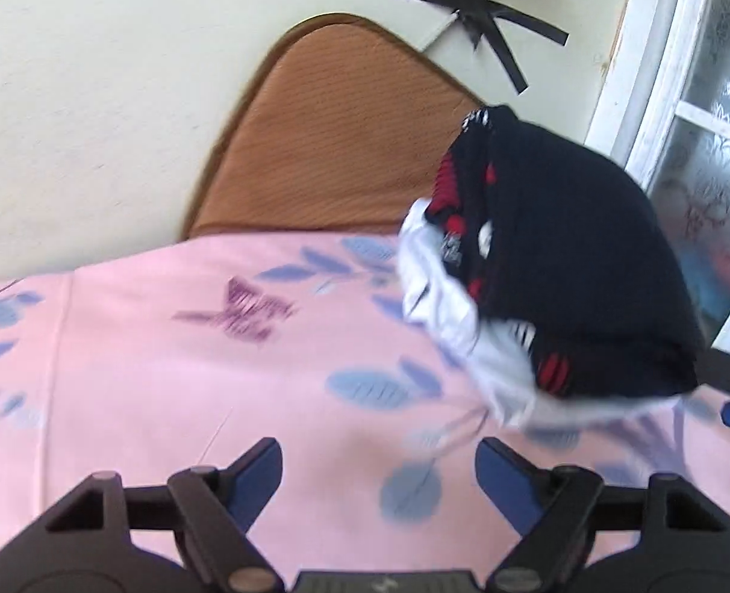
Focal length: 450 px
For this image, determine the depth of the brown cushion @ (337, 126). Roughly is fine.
29 centimeters.

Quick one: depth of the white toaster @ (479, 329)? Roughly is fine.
Not in the image.

